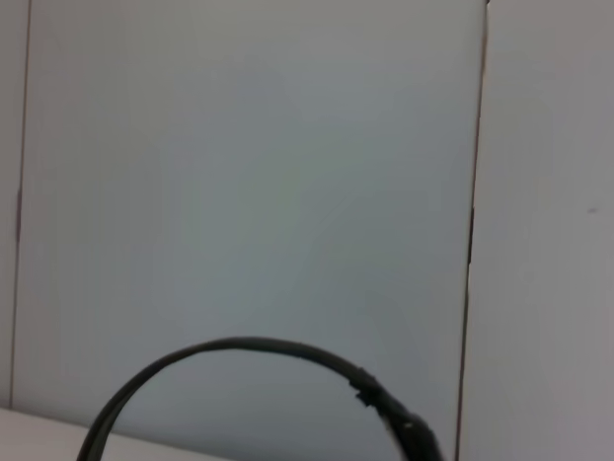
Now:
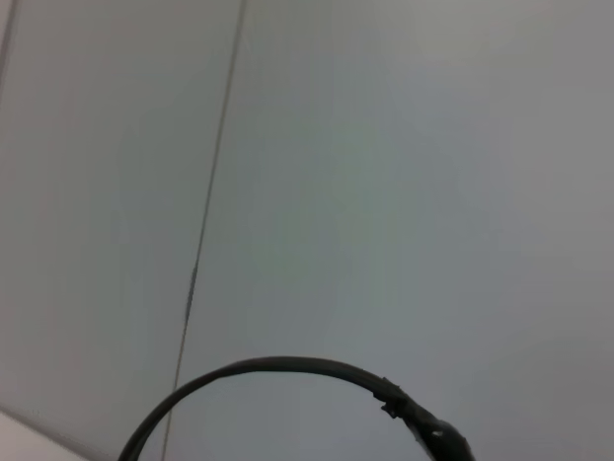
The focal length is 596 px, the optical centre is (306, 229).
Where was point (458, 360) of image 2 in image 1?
[280, 234]
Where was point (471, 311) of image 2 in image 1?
[287, 191]
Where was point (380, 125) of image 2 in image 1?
[195, 29]
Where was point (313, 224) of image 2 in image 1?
[140, 129]
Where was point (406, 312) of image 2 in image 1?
[233, 199]
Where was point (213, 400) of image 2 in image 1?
[57, 309]
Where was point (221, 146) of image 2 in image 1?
[35, 58]
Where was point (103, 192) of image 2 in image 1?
out of view
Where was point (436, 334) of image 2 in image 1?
[260, 214]
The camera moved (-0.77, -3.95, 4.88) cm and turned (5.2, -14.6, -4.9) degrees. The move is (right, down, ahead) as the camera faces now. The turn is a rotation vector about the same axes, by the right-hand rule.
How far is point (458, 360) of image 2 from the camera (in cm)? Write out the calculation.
Match in image 1: (280, 234)
Lens distortion: small
With the camera's turn undone = (280, 234) rotated by (-5.2, 14.6, 4.9) degrees = (431, 294)
Shift in y = 294 - 360 = -66 px
Pixels from centre = 294 - 229 = 65 px
Depth = (focal length * move down - pixels from centre * move ahead) / shift = (596 * (-3.95) - 65 * 4.88) / (-66) = (-2354.2 - 317.2) / (-66) = -2671.4 / (-66) = 40.5 cm
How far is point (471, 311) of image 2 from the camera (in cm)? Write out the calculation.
Match in image 1: (287, 191)
Lens distortion: small
With the camera's turn undone = (287, 191) rotated by (-5.2, 14.6, 4.9) degrees = (442, 250)
Shift in y = 250 - 311 = -61 px
Pixels from centre = 250 - 229 = 21 px
Depth = (focal length * move down - pixels from centre * move ahead) / shift = (596 * (-3.95) - 21 * 4.88) / (-61) = (-2354.2 - 102.48) / (-61) = -2456.68 / (-61) = 40.3 cm
